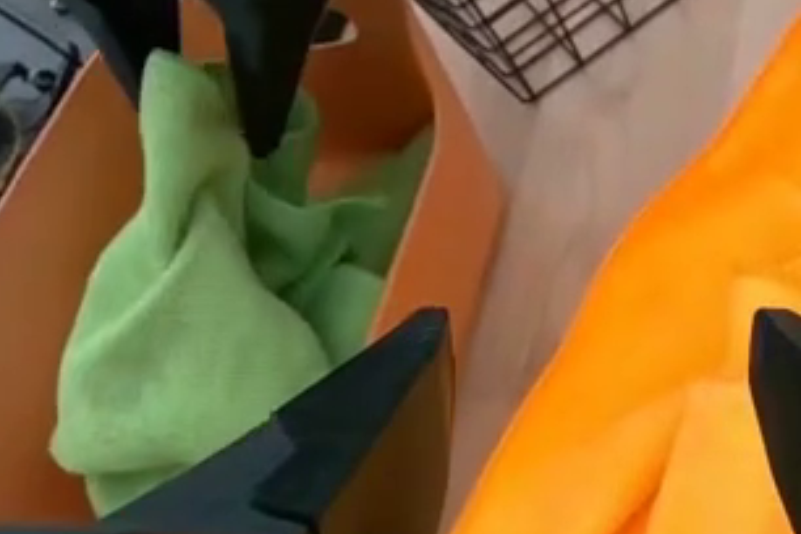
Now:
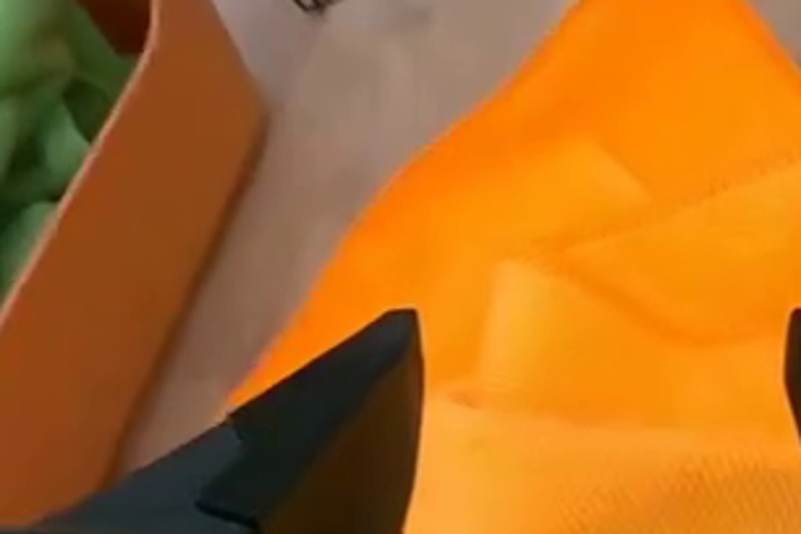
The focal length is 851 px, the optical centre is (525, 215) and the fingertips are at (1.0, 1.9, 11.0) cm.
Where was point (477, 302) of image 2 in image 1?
[717, 310]
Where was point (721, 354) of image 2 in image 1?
out of view
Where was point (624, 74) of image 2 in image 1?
out of view
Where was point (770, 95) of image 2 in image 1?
out of view
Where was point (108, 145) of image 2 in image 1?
[421, 215]
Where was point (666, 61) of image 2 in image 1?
out of view
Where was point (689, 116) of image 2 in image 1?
out of view
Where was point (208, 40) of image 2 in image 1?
[465, 133]
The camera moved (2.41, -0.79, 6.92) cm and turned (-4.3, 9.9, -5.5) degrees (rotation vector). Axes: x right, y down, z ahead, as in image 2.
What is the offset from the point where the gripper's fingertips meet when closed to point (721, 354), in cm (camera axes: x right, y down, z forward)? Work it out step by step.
Same point in image 1: out of view, so can't triangulate
Depth by eye ~ 19.9 cm
Right of the camera = (x - centre x) * depth / focal length = (721 - 525) * 19.9 / 851 = 4.6 cm
Down from the camera = (y - centre y) * depth / focal length = (354 - 215) * 19.9 / 851 = 3.3 cm
From the fingertips = (right, down, depth) - fingertips = (4.6, 3.3, 19.9) - (1.0, 1.9, 11.0) = (3.6, 1.4, 8.9) cm
If I closed now, would that point be between the fingertips? no
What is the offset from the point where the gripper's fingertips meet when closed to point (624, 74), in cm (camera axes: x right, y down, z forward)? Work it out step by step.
Same point in image 1: out of view, so can't triangulate
Depth by eye ~ 25.8 cm
Right of the camera = (x - centre x) * depth / focal length = (624 - 525) * 25.8 / 851 = 3.0 cm
Down from the camera = (y - centre y) * depth / focal length = (74 - 215) * 25.8 / 851 = -4.3 cm
From the fingertips = (right, down, depth) - fingertips = (3.0, -4.3, 25.8) - (1.0, 1.9, 11.0) = (2.0, -6.2, 14.8) cm
If I closed now, would that point be between the fingertips? no
